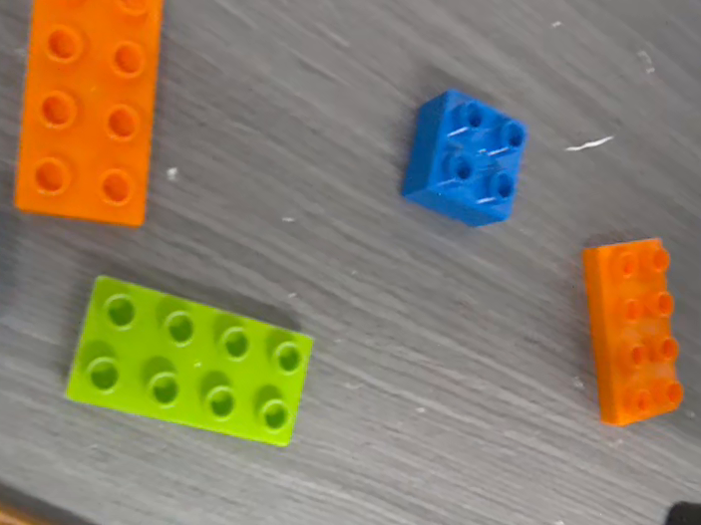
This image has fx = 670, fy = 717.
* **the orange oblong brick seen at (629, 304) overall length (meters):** 0.06
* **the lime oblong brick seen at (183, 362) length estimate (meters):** 0.06
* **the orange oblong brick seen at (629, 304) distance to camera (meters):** 0.25
